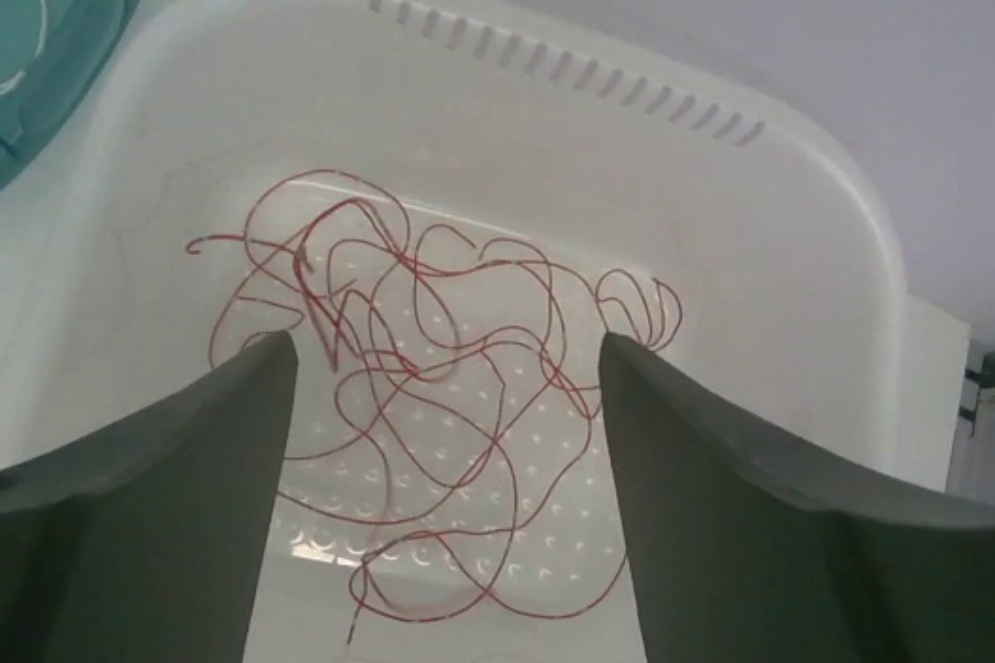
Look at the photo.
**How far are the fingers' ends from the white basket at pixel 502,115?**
231 mm

